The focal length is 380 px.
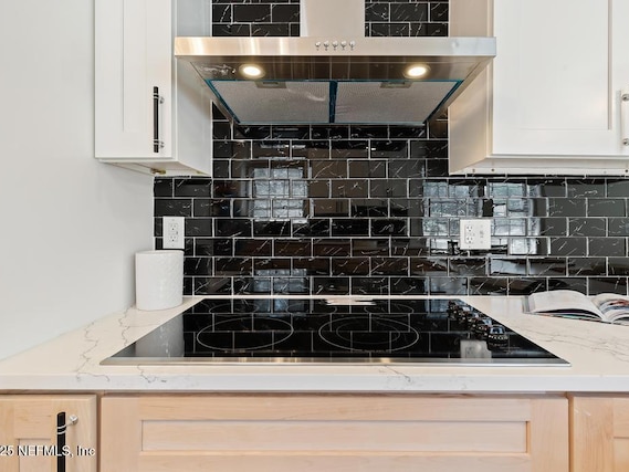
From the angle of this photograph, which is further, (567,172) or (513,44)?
(567,172)

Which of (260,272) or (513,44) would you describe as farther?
(260,272)

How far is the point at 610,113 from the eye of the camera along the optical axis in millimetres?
1141

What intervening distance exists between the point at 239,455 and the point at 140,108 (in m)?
0.99

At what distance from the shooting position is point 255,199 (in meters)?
1.56

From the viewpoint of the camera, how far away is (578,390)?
0.77m

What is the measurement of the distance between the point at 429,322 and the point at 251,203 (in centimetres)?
83

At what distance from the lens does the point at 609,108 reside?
1143 mm

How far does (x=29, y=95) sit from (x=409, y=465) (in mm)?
1240

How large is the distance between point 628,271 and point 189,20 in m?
1.89

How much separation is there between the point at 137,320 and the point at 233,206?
1.85 ft

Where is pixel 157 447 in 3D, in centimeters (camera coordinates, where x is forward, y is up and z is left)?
(82, -45, 33)

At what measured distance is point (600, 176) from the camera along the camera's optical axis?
147cm

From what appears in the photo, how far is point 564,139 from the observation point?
3.76 ft

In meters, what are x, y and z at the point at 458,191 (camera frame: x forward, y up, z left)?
(1.52, 0.18, -0.58)

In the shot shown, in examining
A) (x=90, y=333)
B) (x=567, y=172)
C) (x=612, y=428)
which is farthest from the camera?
(x=567, y=172)

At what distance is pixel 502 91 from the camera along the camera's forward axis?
1142mm

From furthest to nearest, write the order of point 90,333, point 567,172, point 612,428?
point 567,172, point 90,333, point 612,428

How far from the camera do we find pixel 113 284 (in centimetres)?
129

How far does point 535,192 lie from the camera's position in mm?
1492

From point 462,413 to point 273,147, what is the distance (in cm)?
116

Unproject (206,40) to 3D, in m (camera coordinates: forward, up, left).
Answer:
(0.98, 0.50, 0.28)

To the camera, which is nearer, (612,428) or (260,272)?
(612,428)
